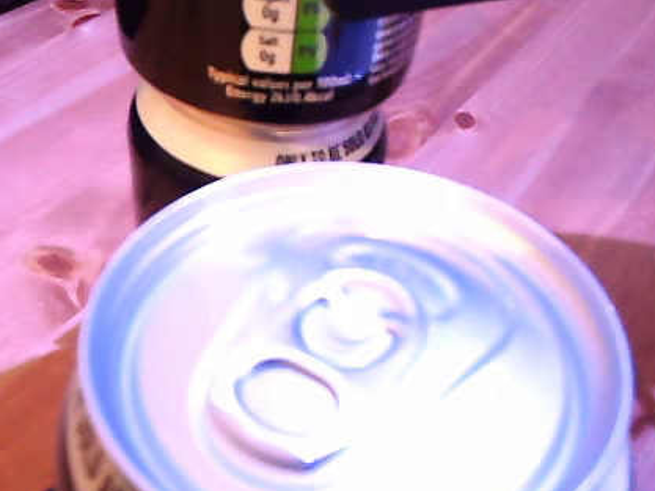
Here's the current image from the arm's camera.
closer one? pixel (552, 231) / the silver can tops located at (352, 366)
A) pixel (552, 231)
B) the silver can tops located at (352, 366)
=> B) the silver can tops located at (352, 366)
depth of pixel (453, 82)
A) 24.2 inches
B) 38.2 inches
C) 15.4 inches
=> C) 15.4 inches
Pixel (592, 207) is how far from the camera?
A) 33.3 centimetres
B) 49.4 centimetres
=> A) 33.3 centimetres
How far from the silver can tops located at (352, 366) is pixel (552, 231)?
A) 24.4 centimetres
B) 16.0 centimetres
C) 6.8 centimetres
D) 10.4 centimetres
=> A) 24.4 centimetres
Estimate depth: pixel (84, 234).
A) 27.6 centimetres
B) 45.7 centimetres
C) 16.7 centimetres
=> A) 27.6 centimetres
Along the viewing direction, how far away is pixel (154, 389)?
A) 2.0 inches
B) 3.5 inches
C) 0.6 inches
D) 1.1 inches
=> B) 3.5 inches
